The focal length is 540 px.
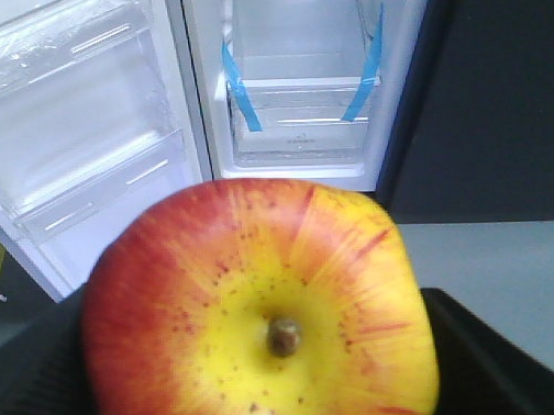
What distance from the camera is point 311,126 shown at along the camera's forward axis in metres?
1.125

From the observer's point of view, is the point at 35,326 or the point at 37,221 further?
the point at 37,221

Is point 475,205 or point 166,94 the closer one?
point 166,94

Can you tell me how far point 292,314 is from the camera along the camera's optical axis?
0.098m

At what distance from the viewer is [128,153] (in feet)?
2.778

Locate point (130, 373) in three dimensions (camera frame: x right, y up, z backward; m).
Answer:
(-0.024, -0.028, -0.091)

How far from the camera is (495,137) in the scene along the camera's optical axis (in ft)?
3.251

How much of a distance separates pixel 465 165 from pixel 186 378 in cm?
104.9

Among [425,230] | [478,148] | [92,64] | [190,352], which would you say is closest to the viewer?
[190,352]

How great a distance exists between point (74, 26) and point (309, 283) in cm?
57.1

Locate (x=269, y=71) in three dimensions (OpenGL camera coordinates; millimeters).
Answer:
(-17, 331, -1312)

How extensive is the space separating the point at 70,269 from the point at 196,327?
99.0 centimetres

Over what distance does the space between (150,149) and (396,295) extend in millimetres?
790

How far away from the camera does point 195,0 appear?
2.538 ft

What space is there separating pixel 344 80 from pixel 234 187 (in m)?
0.961

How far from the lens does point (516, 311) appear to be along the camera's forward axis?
3.776ft

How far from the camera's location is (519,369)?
86mm

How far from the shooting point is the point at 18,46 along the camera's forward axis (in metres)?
0.549

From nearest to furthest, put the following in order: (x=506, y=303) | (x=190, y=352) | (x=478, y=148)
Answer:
(x=190, y=352), (x=478, y=148), (x=506, y=303)

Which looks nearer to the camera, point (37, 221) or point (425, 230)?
point (37, 221)

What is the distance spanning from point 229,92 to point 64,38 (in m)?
0.467

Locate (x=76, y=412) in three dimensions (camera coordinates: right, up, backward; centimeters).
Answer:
(-3.5, -3.6, -9.7)

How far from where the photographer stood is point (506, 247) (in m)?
1.229
